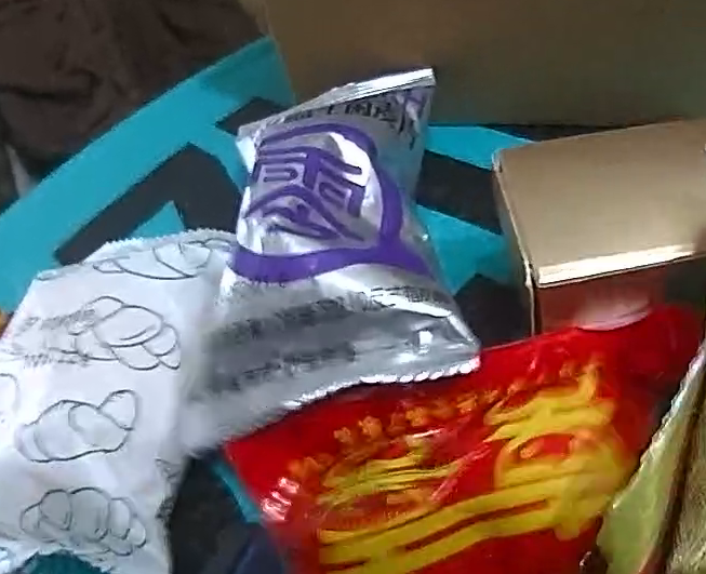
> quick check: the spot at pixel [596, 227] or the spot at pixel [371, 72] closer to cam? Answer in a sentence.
Between the spot at pixel [596, 227] and the spot at pixel [371, 72], the one more in the foreground is the spot at pixel [596, 227].
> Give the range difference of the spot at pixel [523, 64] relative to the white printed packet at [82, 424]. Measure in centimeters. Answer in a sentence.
Measured from the camera, the spot at pixel [523, 64] sits behind the white printed packet at [82, 424] by 7.0 cm.
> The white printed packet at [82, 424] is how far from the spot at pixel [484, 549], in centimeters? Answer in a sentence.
A string stretched from the spot at pixel [484, 549] to the white printed packet at [82, 424] would measure 8.4 cm.
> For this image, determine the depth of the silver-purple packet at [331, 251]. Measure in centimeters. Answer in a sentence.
The distance from the camera to the silver-purple packet at [331, 251] comes out to 13.8 cm.
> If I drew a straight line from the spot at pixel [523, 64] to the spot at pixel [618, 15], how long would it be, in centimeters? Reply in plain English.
Straight-line distance, the spot at pixel [523, 64] to the spot at pixel [618, 15]: 3.6 cm.
